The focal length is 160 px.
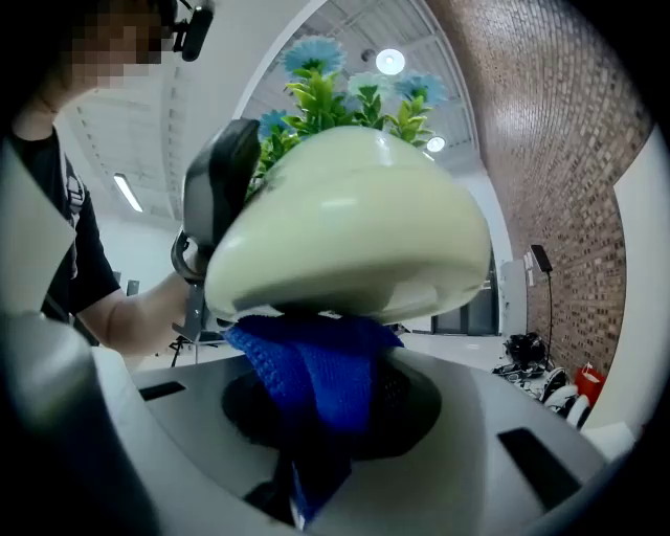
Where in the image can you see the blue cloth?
(313, 366)

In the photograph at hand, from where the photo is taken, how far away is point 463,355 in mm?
2305

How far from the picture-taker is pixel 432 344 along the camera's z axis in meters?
3.156

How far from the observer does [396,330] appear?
425.9 cm

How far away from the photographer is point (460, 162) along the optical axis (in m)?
3.796

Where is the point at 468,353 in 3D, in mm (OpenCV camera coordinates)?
(2602, 1766, 2327)

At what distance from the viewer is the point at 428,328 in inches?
159.92

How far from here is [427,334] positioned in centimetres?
405.1

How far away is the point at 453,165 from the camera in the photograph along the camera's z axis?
3951mm

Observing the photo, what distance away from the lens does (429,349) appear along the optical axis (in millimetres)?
2911

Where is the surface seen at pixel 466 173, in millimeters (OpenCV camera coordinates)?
(4037, -2809, 3686)
